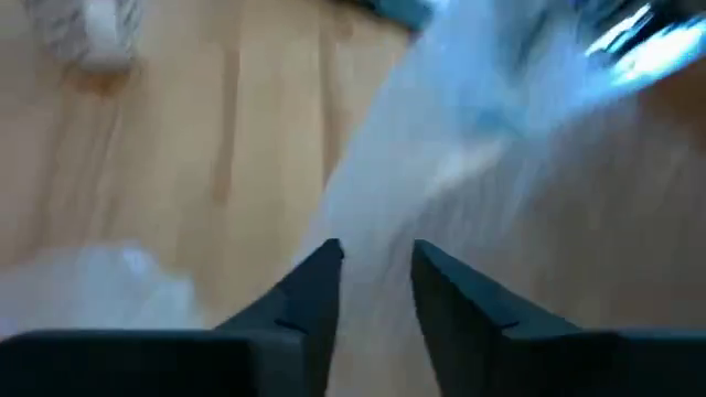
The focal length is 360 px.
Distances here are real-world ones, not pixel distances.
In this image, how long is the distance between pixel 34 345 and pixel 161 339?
12mm

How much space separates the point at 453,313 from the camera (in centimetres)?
7.4

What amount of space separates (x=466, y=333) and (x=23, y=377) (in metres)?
0.065

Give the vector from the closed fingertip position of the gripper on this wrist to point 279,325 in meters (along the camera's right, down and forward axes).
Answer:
(-0.023, 0.002, -0.051)

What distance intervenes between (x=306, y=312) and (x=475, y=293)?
0.109 ft

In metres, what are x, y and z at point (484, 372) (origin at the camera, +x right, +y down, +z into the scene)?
(0.023, 0.030, 0.062)

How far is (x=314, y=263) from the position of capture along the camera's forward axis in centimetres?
8.6

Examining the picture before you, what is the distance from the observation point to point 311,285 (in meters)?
0.074

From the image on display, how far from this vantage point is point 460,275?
0.261ft

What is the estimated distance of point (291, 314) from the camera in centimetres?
6.2

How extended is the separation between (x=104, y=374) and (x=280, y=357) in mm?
19

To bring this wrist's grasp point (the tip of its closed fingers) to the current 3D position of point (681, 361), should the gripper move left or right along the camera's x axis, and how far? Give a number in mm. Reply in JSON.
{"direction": "right", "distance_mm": 22}

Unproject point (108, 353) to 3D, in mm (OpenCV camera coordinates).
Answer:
(-23, 15, 34)

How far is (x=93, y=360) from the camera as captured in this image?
0.111ft

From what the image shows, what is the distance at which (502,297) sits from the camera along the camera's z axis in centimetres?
7.0

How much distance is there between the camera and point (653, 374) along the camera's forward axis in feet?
0.116

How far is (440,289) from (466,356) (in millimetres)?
16

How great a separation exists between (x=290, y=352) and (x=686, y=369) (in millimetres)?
44

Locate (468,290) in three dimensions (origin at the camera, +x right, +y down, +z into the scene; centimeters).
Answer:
(2.3, 1.8, 7.2)

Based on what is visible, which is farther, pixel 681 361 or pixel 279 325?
pixel 279 325

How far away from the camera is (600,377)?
0.037m
